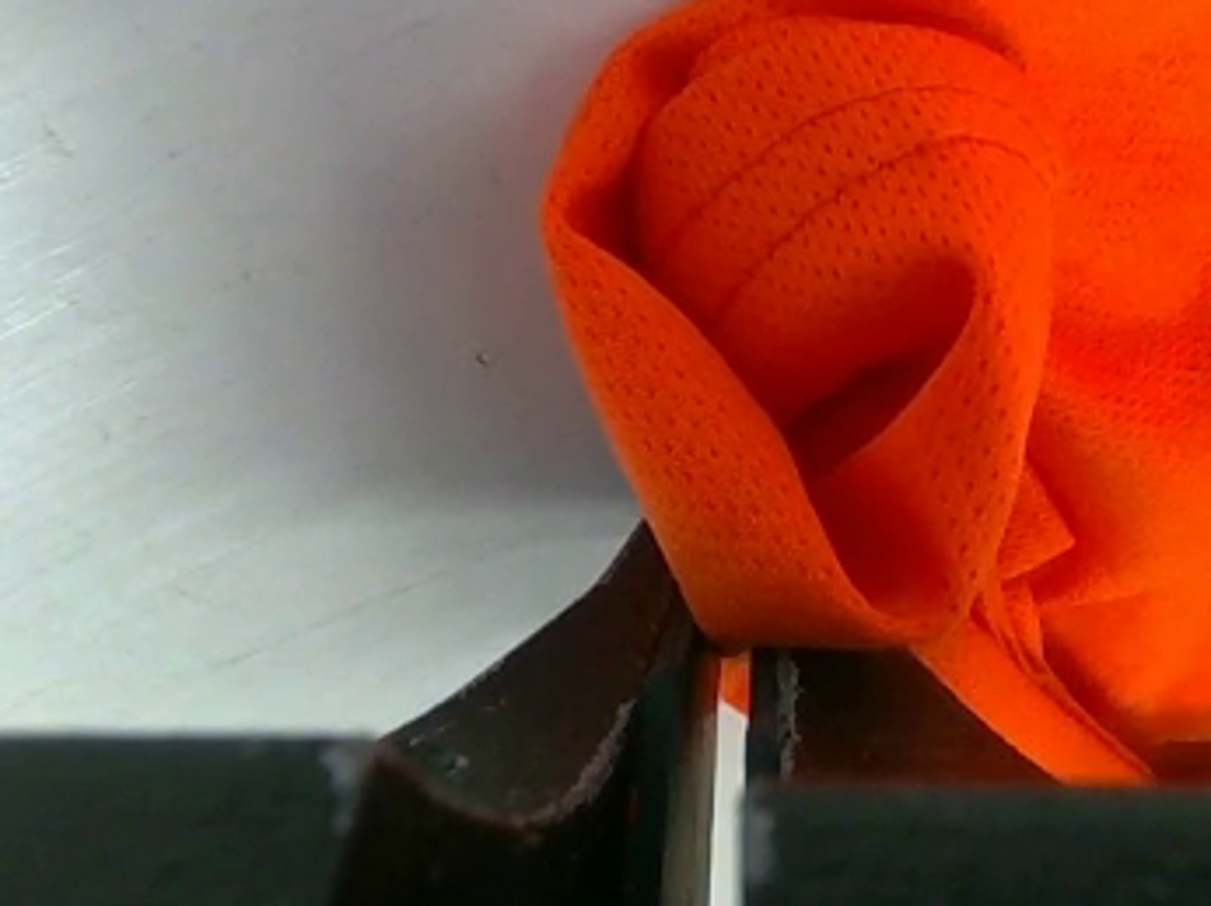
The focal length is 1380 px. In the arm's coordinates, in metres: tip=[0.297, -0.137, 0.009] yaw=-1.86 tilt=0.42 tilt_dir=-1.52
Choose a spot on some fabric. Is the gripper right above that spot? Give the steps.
Fabric: at (1209, 271)
Where the gripper would land: (738, 490)
Gap right in the picture ≈ 0.053 m
Gap up in the picture ≈ 0.020 m
Picture right, in the arm's axes = (cos(yaw), sin(yaw)) = (cos(-1.86), sin(-1.86)) = (-0.285, -0.958)
Picture up, in the arm's axes = (-sin(yaw), cos(yaw)) = (0.958, -0.285)
Move = gap right · picture right + gap up · picture up = 0.053 · (-0.285, -0.958) + 0.020 · (0.958, -0.285) = (0.004, -0.056) m
Goal = tip + move = (0.297, -0.137) + (0.004, -0.056) = (0.301, -0.193) m
Length of the move = √(0.004² + (-0.056)²) = 0.056 m
Lined up (within 0.02 m)? 0.056 ≥ 0.02, so no
